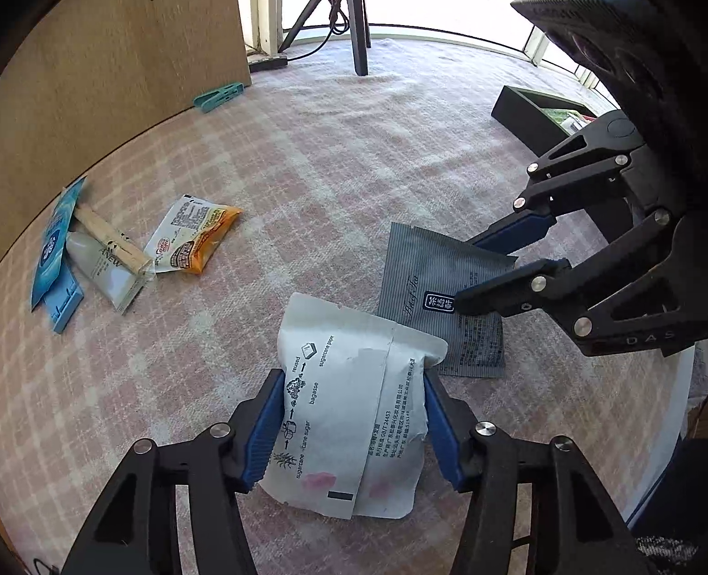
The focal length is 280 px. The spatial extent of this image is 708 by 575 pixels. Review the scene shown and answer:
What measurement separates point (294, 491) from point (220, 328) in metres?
0.095

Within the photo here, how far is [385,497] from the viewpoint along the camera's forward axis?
0.326ft

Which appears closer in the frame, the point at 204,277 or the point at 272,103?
the point at 204,277

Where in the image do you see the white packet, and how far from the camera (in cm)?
(354, 402), 10.8 cm

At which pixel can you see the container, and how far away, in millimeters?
(540, 115), 207 millimeters

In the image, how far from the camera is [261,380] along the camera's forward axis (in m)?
0.135

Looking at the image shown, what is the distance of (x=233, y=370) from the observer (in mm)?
135

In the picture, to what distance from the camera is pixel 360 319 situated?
12.6 cm

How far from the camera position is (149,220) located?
170 millimetres

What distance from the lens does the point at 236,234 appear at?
0.171m

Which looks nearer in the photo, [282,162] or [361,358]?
[361,358]

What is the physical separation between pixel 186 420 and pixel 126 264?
4.60 inches

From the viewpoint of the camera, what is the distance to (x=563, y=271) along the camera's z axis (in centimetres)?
8.9

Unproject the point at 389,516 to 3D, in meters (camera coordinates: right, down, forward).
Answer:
(0.017, 0.106, 0.097)

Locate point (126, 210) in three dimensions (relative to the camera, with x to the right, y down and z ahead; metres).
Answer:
(-0.192, -0.069, 0.173)

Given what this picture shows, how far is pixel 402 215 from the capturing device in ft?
0.620

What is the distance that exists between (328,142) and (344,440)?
0.726 ft

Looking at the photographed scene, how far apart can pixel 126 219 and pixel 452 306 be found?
249 millimetres

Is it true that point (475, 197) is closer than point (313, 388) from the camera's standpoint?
No
